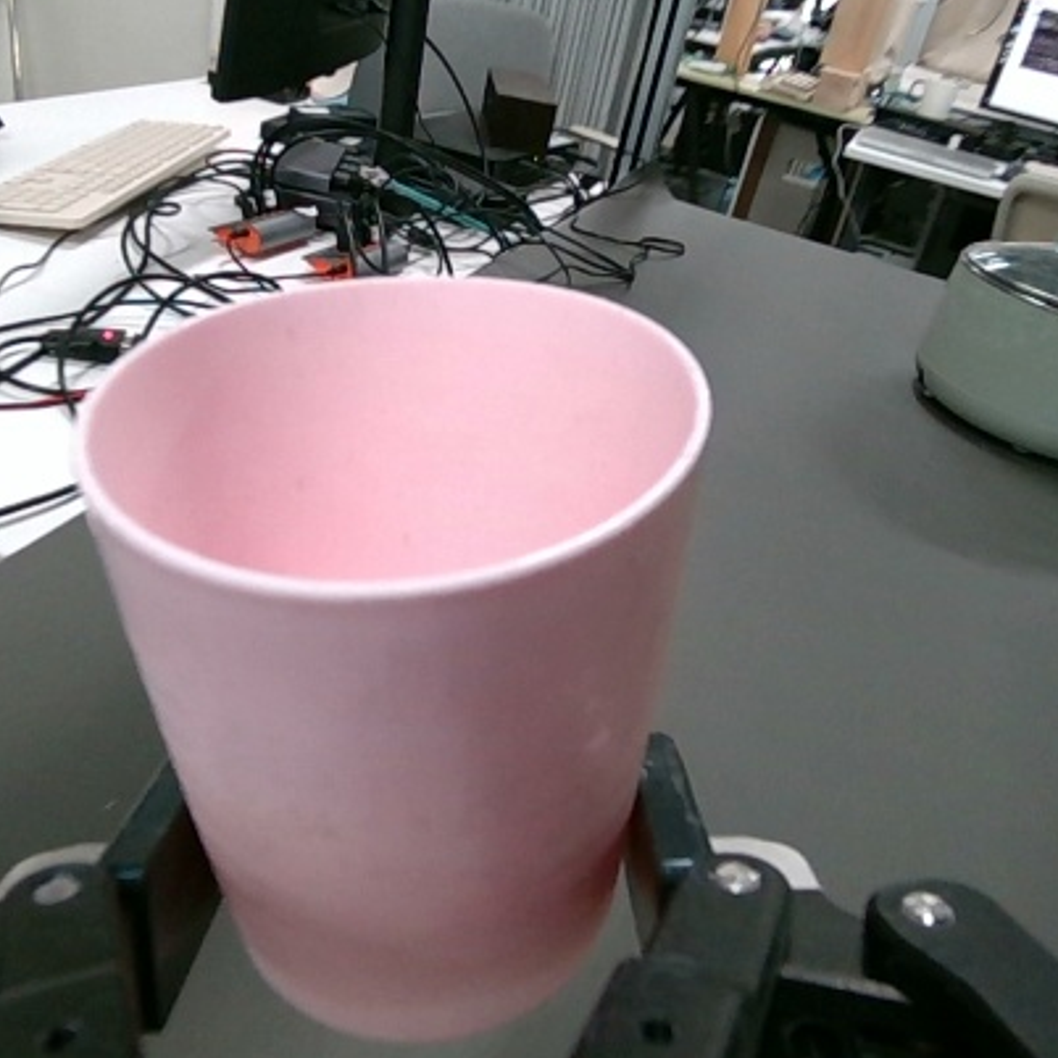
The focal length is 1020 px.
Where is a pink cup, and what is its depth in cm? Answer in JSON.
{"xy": [388, 503], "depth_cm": 15.3}
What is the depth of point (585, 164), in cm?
146.9
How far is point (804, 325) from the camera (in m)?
1.108
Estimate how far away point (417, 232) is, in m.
1.071
